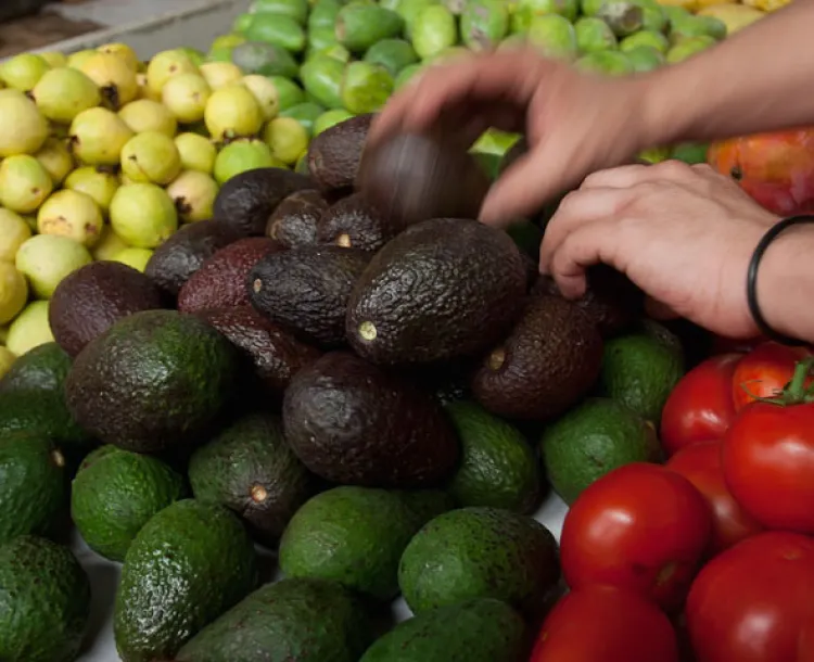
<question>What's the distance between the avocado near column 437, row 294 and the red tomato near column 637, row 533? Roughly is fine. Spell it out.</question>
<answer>One hundred sixty-six millimetres.</answer>
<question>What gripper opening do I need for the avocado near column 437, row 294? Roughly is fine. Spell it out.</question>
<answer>Seventy-seven millimetres.</answer>
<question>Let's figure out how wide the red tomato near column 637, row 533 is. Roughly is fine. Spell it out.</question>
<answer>Seventy-nine millimetres.</answer>
